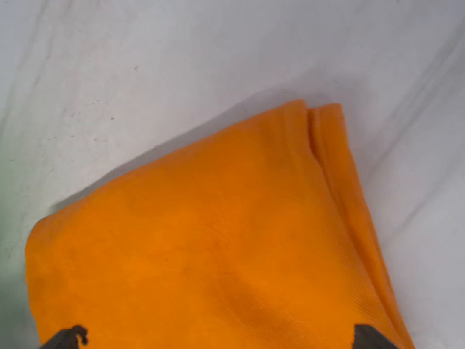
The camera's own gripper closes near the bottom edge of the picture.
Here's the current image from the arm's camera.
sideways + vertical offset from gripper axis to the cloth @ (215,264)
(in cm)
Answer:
Go 0.1 centimeters right and 3.9 centimeters down.
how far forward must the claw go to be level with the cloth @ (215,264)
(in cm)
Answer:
8.2 centimeters ahead.
